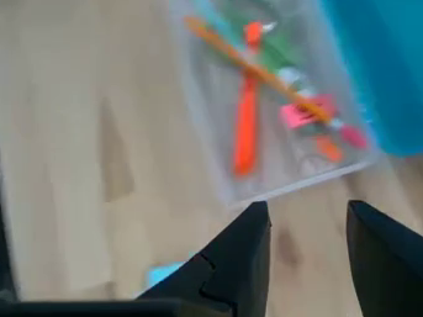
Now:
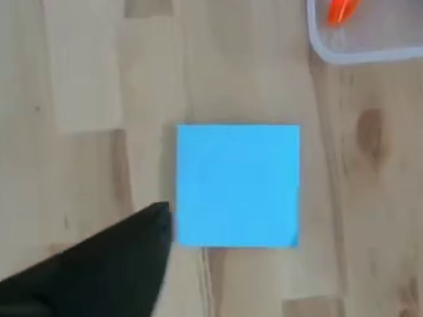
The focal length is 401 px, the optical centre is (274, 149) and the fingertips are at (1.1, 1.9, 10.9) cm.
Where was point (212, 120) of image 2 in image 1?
[172, 262]
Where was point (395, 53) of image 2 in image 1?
[288, 188]
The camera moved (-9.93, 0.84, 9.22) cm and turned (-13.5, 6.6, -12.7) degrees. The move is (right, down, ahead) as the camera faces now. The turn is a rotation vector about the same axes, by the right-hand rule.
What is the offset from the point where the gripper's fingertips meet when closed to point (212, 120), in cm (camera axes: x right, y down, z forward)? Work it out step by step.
In image 1: (172, 262)
Lens distortion: small
Without the rotation = (172, 262) rotated by (13.5, -6.6, 12.7) degrees = (113, 138)
Parallax in x = 113 - 212 = -99 px
Pixels from centre = 113 - 274 = -161 px
Depth = (focal length * move right - pixels from centre * move ahead) / parallax = (401 * (-9.93) - (-161) * 9.22) / (-99) = (-3981.93 - (-1484.42)) / (-99) = -2497.51 / (-99) = 25.2 cm
Right of the camera = (x - centre x) * depth / focal length = (212 - 274) * 25.2 / 401 = -3.9 cm
Down from the camera = (y - centre y) * depth / focal length = (120 - 149) * 25.2 / 401 = -1.8 cm
From the fingertips = (right, down, depth) - fingertips = (-3.9, -1.8, 25.2) - (1.1, 1.9, 10.9) = (-5.0, -3.7, 14.3) cm
Between the fingers? no
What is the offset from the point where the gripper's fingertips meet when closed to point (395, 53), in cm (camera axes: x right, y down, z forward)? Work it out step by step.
In image 1: (288, 188)
Lens distortion: small
Without the rotation = (288, 188) rotated by (13.5, -6.6, 12.7) degrees = (243, 91)
Parallax in x = 243 - 395 = -152 px
Pixels from centre = 243 - 274 = -31 px
Depth = (focal length * move right - pixels from centre * move ahead) / parallax = (401 * (-9.93) - (-31) * 9.22) / (-152) = (-3981.93 - (-285.82)) / (-152) = -3696.11 / (-152) = 24.3 cm
Right of the camera = (x - centre x) * depth / focal length = (395 - 274) * 24.3 / 401 = 7.3 cm
Down from the camera = (y - centre y) * depth / focal length = (53 - 149) * 24.3 / 401 = -5.8 cm
From the fingertips = (right, down, depth) - fingertips = (7.3, -5.8, 24.3) - (1.1, 1.9, 10.9) = (6.2, -7.7, 13.4) cm
Between the fingers? no
